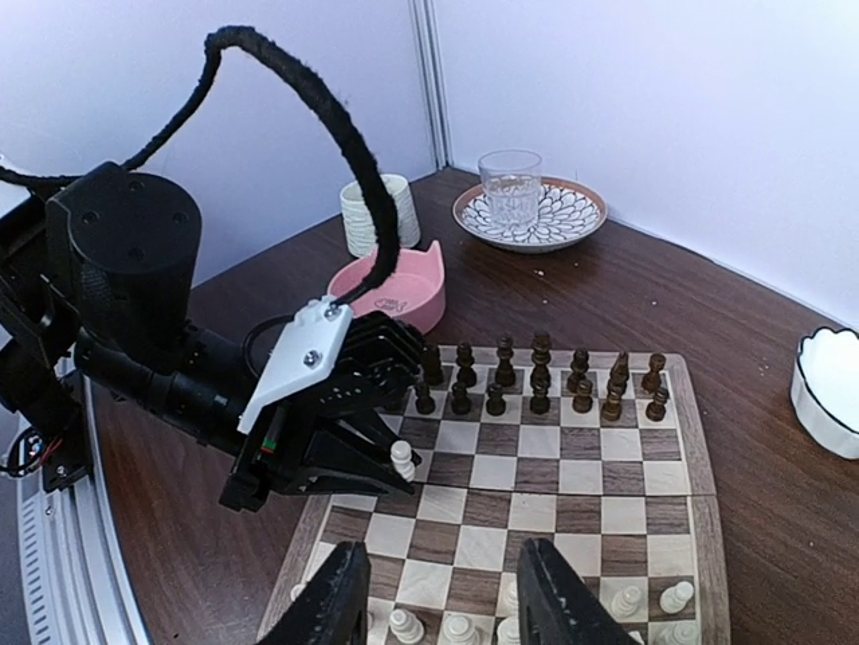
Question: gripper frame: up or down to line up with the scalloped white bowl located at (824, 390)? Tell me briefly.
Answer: The gripper should go down.

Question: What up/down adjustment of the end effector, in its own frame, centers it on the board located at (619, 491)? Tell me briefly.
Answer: It's 13.2 centimetres down in the gripper's frame.

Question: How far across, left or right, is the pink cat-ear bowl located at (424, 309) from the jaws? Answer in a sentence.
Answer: To be in line with the pink cat-ear bowl located at (424, 309), the fingertips should slide 1.4 centimetres to the left.

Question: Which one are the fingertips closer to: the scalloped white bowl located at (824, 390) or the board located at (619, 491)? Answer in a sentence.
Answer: Between the scalloped white bowl located at (824, 390) and the board, the closer to the fingers is the board.

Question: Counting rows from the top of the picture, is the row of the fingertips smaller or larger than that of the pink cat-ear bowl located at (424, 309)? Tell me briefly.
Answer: The row number is larger for the fingertips.

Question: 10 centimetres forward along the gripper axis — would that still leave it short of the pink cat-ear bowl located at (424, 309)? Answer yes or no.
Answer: yes

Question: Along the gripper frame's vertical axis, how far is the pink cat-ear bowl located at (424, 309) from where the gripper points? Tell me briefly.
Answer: The gripper should go 8.6 centimetres down.

